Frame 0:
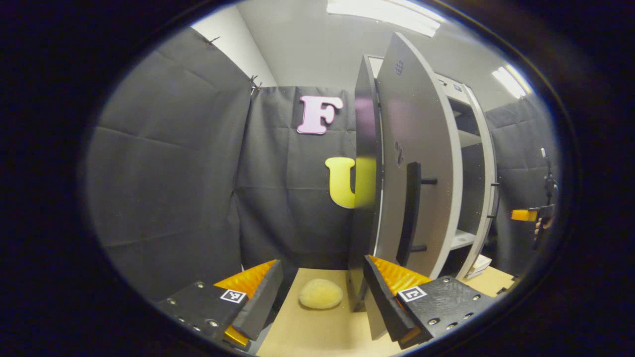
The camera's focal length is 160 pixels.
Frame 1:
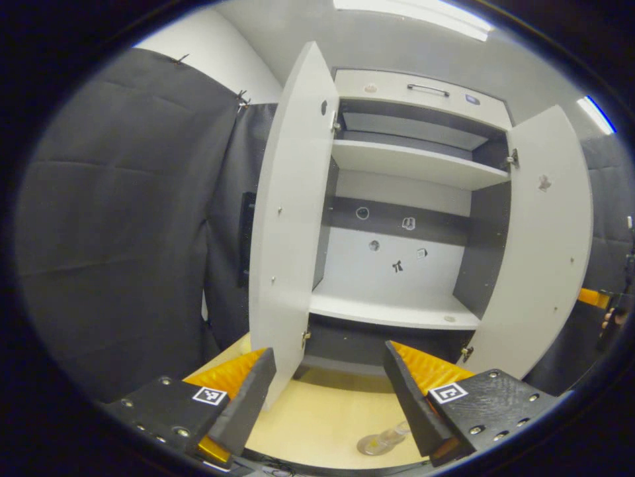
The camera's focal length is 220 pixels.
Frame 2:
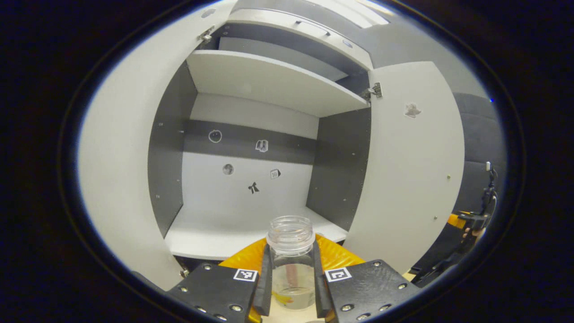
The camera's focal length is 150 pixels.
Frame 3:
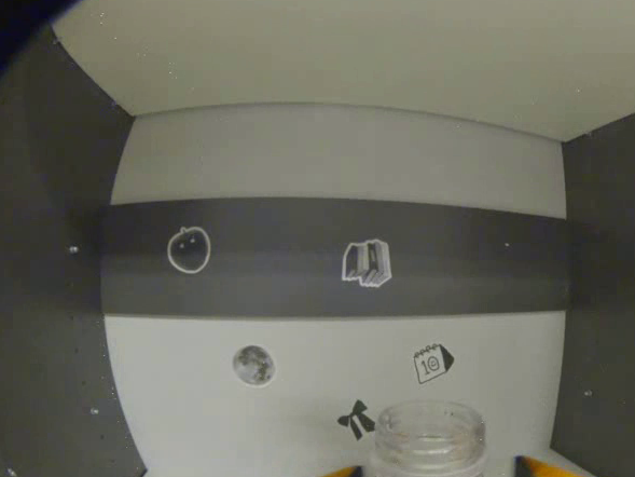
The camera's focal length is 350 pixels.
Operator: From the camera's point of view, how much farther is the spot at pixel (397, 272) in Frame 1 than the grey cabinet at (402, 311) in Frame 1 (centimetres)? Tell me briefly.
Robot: 19.4 centimetres farther.
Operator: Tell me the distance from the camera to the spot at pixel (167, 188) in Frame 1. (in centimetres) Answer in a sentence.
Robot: I'd say 70.3 centimetres.
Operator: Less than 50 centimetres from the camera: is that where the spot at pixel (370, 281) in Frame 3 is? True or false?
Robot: True.
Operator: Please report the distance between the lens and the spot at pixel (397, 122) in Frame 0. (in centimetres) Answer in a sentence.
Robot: It's roughly 27.8 centimetres from the lens.
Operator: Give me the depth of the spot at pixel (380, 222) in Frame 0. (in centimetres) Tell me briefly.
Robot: 37.1 centimetres, roughly.
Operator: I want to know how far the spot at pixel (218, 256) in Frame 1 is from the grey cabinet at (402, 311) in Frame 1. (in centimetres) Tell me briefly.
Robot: approx 84.3 centimetres
